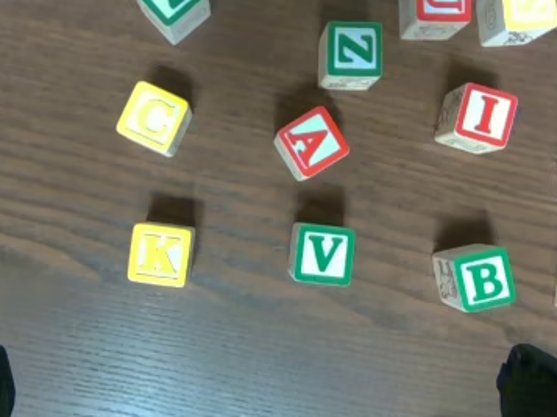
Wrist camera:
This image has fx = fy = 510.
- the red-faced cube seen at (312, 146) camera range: 26.7 centimeters
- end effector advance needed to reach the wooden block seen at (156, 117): 18.5 centimeters
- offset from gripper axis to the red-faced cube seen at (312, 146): right: 3.3 centimeters and down: 2.2 centimeters
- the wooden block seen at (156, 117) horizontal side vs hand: left
